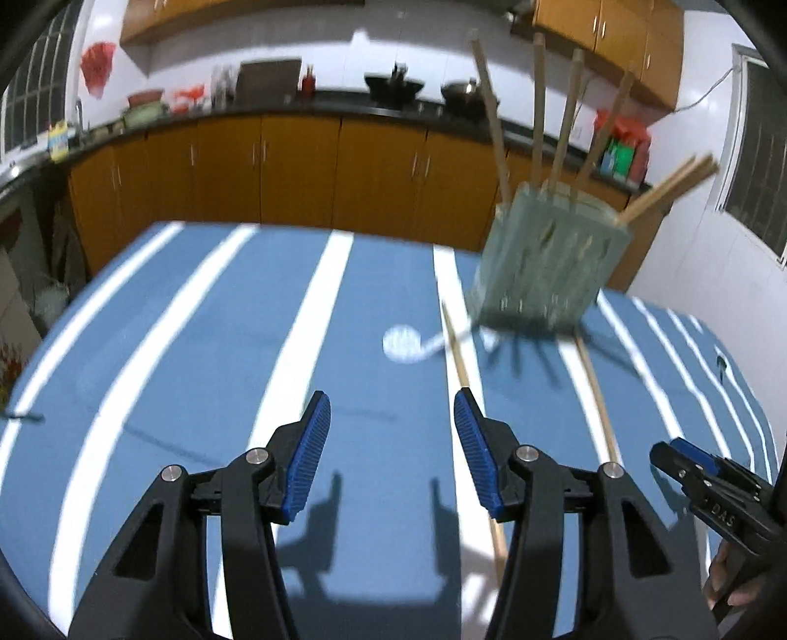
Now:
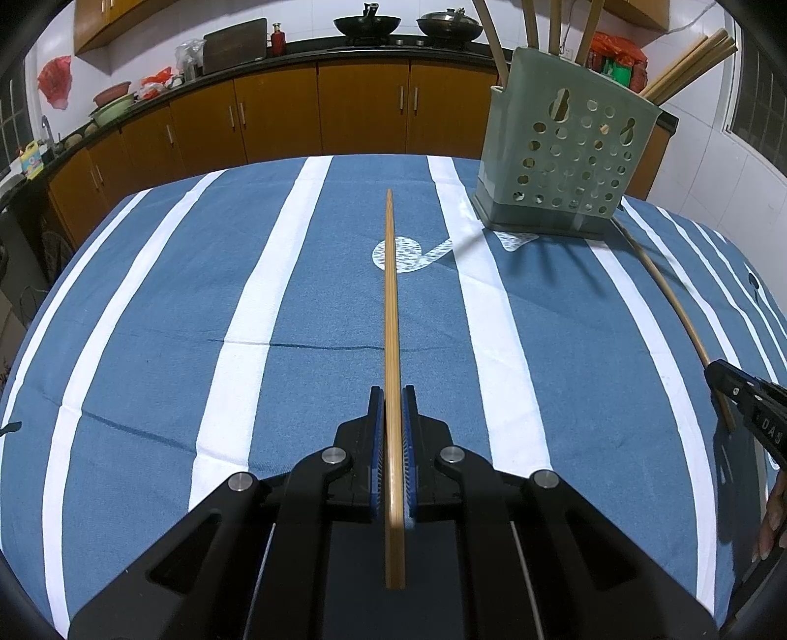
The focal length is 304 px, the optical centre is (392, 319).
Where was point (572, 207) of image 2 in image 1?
[546, 313]
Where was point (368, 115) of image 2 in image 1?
[381, 178]
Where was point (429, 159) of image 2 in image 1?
[435, 251]
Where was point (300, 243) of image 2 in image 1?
[326, 322]
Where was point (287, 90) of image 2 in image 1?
[309, 139]
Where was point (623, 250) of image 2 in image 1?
[587, 346]
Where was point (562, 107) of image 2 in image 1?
[549, 233]
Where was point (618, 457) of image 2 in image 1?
hidden
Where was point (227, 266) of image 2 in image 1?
[265, 330]
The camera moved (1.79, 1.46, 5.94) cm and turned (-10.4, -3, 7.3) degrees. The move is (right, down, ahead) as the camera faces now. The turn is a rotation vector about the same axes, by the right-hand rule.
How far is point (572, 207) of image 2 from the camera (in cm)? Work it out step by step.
Same point in image 1: (546, 313)
Lens distortion: too large to triangulate
Depth ≈ 20.5 cm
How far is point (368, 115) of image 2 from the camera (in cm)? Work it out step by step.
Same point in image 1: (381, 178)
Lens distortion: too large to triangulate
Depth ≈ 109.0 cm
